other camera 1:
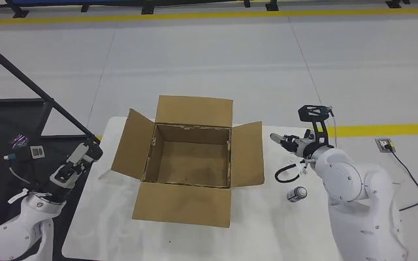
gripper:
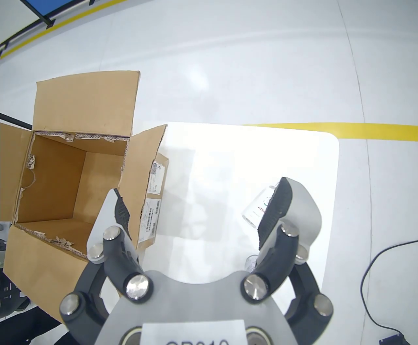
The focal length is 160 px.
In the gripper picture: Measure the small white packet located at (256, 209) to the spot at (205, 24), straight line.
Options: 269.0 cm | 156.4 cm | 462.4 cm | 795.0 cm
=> 156.4 cm
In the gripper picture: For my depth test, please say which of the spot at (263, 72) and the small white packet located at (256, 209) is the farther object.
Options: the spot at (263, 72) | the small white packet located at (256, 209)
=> the spot at (263, 72)
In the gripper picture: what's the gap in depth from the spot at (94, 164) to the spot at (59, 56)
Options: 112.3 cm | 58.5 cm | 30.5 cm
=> 112.3 cm
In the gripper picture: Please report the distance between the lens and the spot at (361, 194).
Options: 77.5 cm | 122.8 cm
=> 77.5 cm
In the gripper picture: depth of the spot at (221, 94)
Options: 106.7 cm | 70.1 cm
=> 106.7 cm
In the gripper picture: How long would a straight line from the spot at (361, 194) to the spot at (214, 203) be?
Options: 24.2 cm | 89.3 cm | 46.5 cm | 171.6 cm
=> 89.3 cm
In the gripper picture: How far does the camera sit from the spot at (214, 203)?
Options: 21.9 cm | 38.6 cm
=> 38.6 cm
